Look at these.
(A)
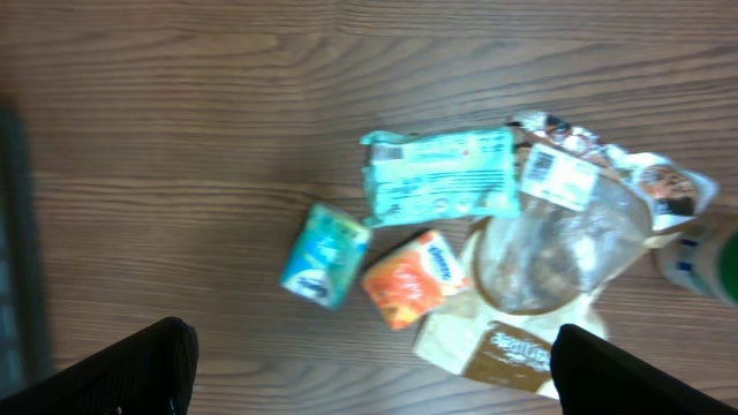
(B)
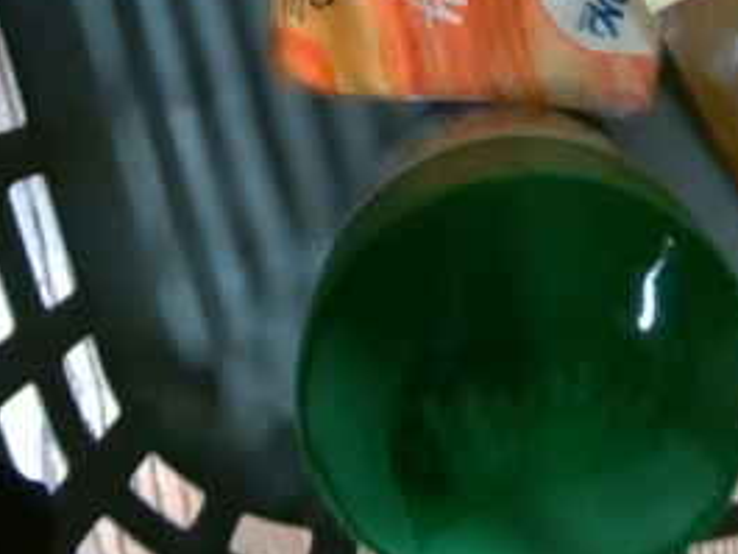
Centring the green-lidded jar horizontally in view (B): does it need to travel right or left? Left
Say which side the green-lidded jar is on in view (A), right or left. Right
